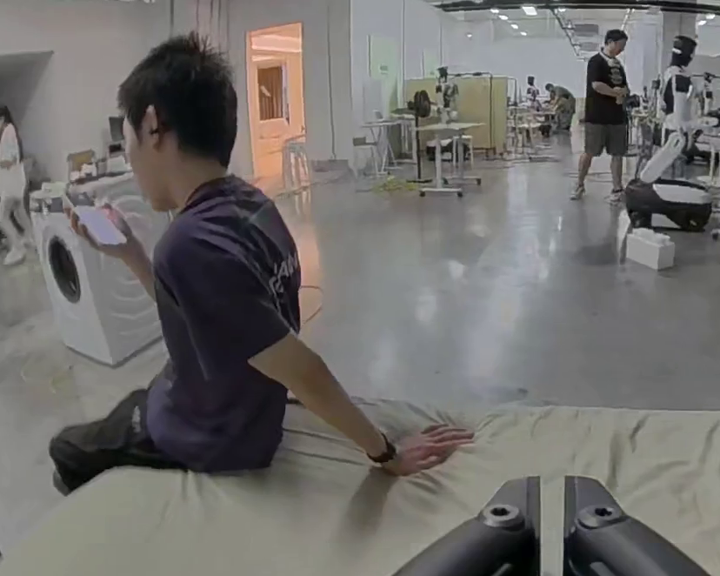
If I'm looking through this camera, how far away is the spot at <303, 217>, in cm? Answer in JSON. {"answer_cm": 498.1}
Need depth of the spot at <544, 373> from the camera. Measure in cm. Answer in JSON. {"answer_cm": 185.0}
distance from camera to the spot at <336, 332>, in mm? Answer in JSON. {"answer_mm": 2534}
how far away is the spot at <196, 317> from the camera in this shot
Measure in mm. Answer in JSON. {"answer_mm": 707}
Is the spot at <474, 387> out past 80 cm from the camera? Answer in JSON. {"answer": true}
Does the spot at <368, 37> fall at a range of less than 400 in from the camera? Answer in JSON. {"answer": true}
